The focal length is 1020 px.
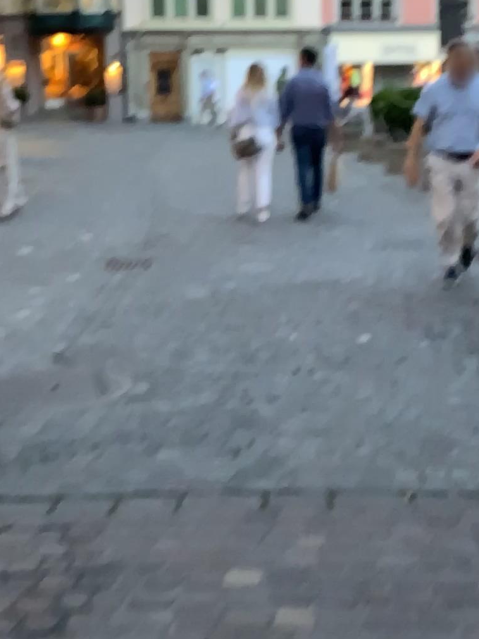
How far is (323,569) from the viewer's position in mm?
2763

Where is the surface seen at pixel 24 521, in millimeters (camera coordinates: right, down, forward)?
(-656, 615, 3184)

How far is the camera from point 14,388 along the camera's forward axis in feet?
14.9

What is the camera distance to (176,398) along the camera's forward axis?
4315 millimetres

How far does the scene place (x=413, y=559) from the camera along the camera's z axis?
9.19 feet

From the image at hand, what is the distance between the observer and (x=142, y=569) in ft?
9.24

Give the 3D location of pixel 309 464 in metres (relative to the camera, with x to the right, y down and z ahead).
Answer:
(0.24, 0.49, 3.52)

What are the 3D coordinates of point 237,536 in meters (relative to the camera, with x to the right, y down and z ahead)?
(0.00, 0.62, 2.99)

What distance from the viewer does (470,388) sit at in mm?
4259

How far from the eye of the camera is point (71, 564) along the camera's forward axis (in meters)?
2.88

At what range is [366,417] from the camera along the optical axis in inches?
156

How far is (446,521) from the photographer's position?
304 centimetres
